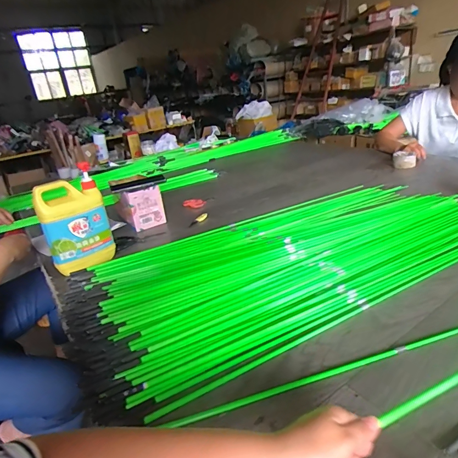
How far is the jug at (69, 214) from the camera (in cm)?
89.6
